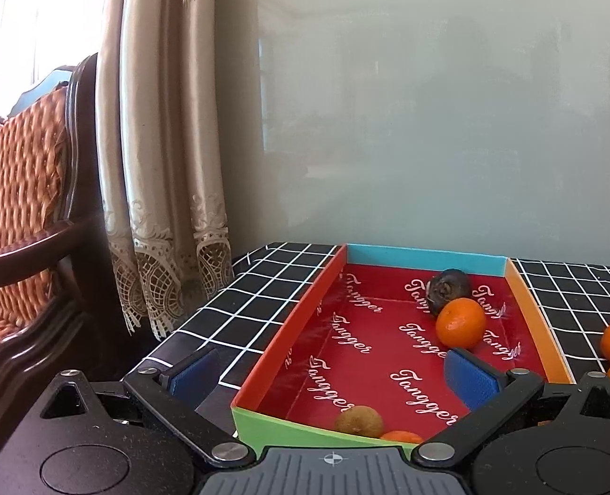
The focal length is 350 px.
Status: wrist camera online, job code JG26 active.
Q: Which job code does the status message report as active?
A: The active job code is JG26.
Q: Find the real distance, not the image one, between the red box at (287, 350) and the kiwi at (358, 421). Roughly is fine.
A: About 6 cm
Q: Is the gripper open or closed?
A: The gripper is open.
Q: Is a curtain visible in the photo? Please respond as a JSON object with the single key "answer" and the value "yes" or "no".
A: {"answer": "yes"}
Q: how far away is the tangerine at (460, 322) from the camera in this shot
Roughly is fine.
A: About 25 cm
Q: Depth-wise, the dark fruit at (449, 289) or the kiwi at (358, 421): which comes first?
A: The kiwi
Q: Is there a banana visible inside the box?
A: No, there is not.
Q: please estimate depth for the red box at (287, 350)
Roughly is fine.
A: About 21 cm
